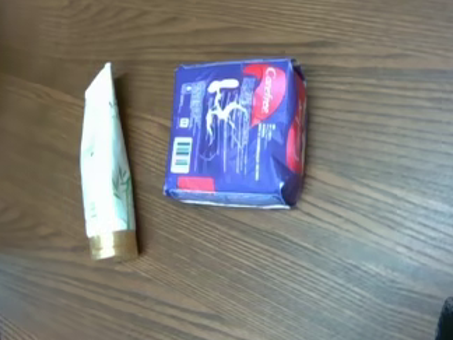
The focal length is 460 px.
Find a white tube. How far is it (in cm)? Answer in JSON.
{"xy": [108, 193], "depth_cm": 46.2}
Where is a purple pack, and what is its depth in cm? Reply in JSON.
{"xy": [235, 164], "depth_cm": 39.2}
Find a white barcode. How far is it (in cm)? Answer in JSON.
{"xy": [182, 147], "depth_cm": 42.2}
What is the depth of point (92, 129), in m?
0.499
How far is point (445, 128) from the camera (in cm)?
38.0
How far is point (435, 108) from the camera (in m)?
0.387
